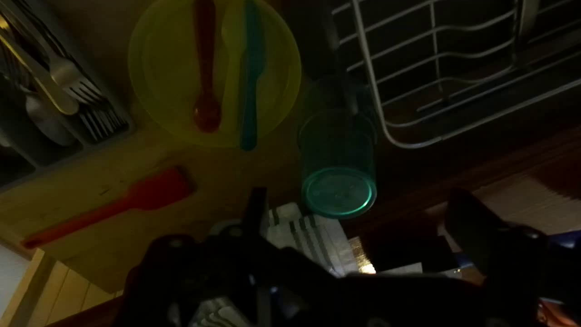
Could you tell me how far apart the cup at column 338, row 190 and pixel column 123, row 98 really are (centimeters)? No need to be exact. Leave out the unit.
28
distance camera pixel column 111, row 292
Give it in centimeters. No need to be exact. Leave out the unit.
59
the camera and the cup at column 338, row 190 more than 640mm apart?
nope
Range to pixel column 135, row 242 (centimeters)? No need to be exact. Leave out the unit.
53
